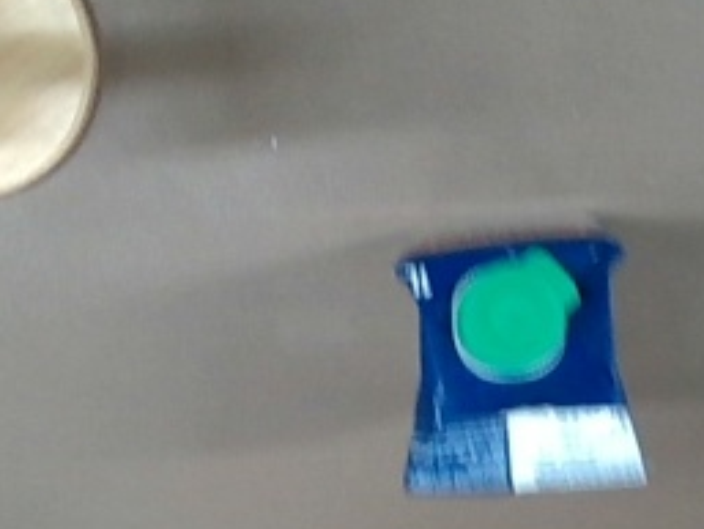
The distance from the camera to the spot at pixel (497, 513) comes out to 514 mm.
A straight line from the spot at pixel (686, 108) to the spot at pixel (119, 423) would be 309 mm long.
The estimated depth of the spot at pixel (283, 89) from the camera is 505 mm.
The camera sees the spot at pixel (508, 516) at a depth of 513 mm.
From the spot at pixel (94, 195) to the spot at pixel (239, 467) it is 146 mm.
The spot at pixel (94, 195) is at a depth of 519 mm.
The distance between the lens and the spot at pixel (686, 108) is 486 mm.
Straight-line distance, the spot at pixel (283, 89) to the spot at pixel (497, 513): 227 mm.
